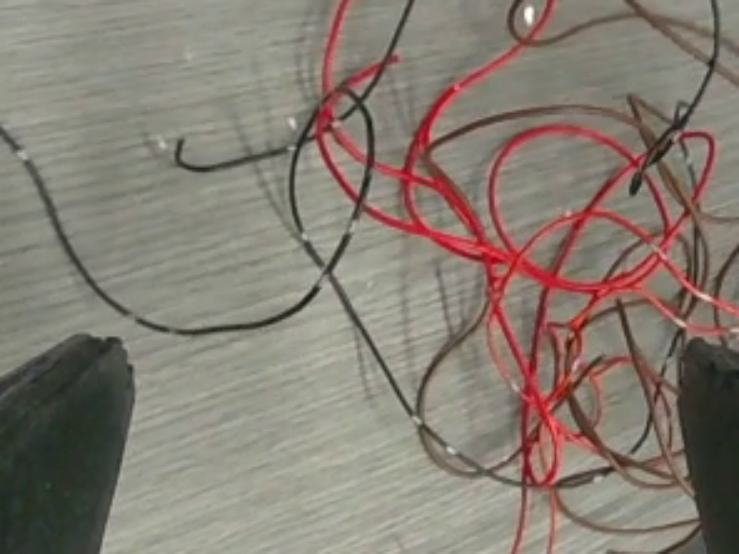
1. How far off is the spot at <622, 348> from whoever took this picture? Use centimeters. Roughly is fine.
32 cm
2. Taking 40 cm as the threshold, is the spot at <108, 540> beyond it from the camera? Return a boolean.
false
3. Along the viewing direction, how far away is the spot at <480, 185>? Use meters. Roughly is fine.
0.28 m
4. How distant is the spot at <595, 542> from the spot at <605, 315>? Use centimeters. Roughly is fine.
8 cm
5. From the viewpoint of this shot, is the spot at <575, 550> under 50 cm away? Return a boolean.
true
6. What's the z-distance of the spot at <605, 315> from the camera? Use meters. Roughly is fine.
0.31 m
